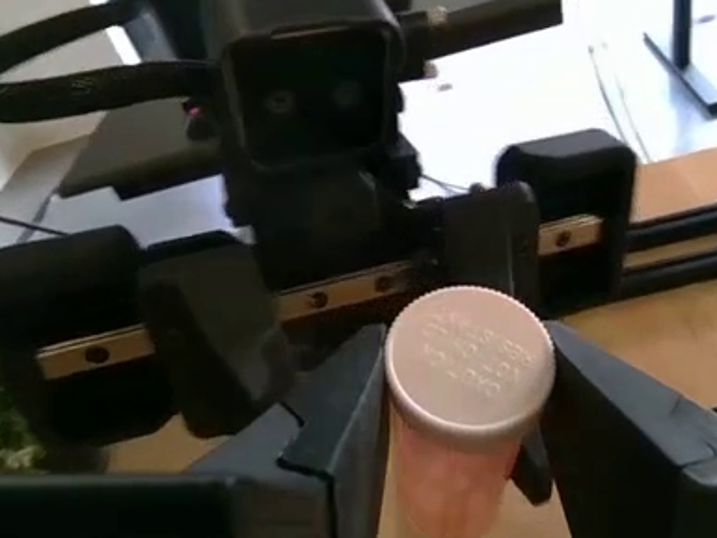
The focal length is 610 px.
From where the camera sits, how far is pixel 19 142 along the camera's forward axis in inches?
136.71

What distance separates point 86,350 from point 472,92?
277.0cm

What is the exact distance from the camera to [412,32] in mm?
182

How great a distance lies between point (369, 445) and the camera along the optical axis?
0.265 ft

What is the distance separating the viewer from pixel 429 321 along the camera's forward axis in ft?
0.314

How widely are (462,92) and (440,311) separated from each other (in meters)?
2.830

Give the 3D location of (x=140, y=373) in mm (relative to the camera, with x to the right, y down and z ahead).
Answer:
(-59, 28, 171)

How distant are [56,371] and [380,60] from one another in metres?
0.117

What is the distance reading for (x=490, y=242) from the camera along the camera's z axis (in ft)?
0.530

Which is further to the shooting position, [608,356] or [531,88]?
[531,88]

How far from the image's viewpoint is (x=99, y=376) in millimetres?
169

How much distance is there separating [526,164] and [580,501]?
11.7 centimetres

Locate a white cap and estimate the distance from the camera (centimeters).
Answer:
(470, 356), 9.1 centimeters

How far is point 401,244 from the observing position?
18.3 centimetres

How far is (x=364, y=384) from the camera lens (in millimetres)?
80

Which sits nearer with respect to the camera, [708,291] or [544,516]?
[544,516]

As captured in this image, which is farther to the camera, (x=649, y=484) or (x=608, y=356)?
(x=608, y=356)

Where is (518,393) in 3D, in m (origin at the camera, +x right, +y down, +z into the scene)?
(0.023, 0.018, 0.087)
